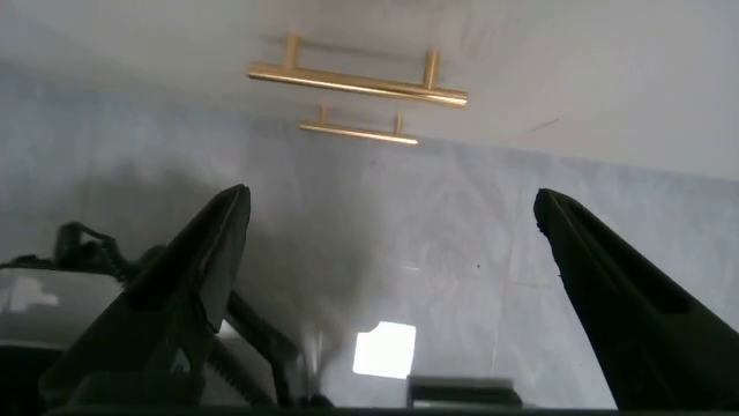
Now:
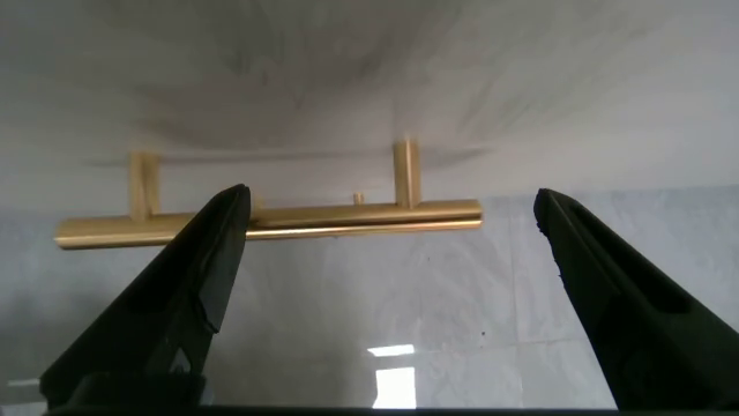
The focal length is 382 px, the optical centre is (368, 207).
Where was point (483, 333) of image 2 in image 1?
[478, 266]
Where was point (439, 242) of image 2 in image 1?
[457, 183]
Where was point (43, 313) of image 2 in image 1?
[143, 178]
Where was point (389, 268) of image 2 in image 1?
[411, 197]
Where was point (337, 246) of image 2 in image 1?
[372, 170]
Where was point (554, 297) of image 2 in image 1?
[546, 250]
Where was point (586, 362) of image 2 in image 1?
[561, 308]
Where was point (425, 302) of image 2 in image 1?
[435, 230]
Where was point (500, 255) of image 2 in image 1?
[507, 205]
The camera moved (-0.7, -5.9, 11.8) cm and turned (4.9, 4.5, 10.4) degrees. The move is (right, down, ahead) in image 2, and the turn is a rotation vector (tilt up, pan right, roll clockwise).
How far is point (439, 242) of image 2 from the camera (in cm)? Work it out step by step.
In image 1: (457, 183)
Lens distortion: small
With the camera's turn undone = (457, 183) rotated by (-4.9, -4.5, -10.4) degrees = (423, 203)
Disparity in y = 203 - 242 = -39 px
Pixels from centre = 203 - 207 = -4 px
Depth = (focal length * move down - pixels from centre * move ahead) / disparity = (382 * (-5.9) - (-4) * 11.8) / (-39) = (-2253.8 - (-47.2)) / (-39) = -2206.6 / (-39) = 56.6 cm
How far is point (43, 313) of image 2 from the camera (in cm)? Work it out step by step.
In image 1: (143, 178)
Lens distortion: small
With the camera's turn undone = (143, 178) rotated by (-4.9, -4.5, -10.4) degrees = (102, 256)
Disparity in x = 102 - 43 = 59 px
Pixels from centre = 102 - 368 = -266 px
Depth = (focal length * move right - pixels from centre * move ahead) / disparity = (382 * (-0.7) - (-266) * 11.8) / 59 = (-267.4 - (-3138.8)) / 59 = 2871.4 / 59 = 48.7 cm
